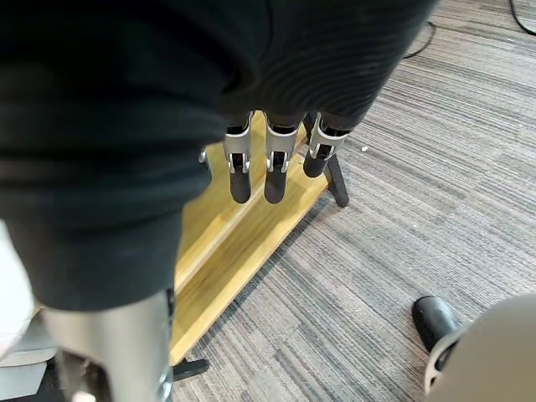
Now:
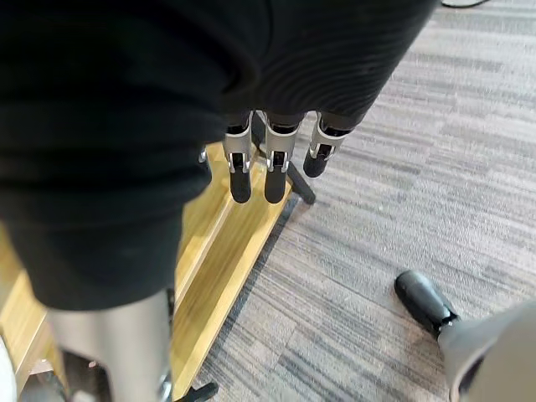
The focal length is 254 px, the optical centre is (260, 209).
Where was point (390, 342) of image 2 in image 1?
[394, 365]
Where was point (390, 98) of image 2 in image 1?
[450, 115]
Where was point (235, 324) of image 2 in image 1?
[239, 309]
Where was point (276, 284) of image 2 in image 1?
[289, 279]
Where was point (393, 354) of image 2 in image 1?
[394, 377]
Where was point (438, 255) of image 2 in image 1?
[465, 286]
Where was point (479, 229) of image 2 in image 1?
[516, 269]
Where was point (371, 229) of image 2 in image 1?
[400, 246]
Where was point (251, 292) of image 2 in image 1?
[262, 281]
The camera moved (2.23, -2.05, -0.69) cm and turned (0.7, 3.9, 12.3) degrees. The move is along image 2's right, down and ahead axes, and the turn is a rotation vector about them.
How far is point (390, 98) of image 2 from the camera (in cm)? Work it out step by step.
In image 1: (450, 115)
Lens distortion: small
With the camera's turn undone = (450, 115) rotated by (-0.7, -3.9, -12.3) degrees = (401, 88)
Parallax in x = 401 − 390 = 11 px
Pixels from centre = 401 − 260 = 141 px
Depth = (focal length × move right − pixels from centre × move ahead) ÷ parallax = (254 × 2.23 − 141 × (-0.69)) ÷ 11 = (566.42 − (-97.29)) ÷ 11 = 663.71 ÷ 11 = 60.3 cm
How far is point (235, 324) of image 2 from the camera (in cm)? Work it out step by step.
In image 1: (239, 309)
Lens distortion: small
With the camera's turn undone = (239, 309) rotated by (-0.7, -3.9, -12.3) degrees = (244, 317)
Parallax in x = 244 − 235 = 9 px, too small to triangulate
Depth ≈ 63.3 cm
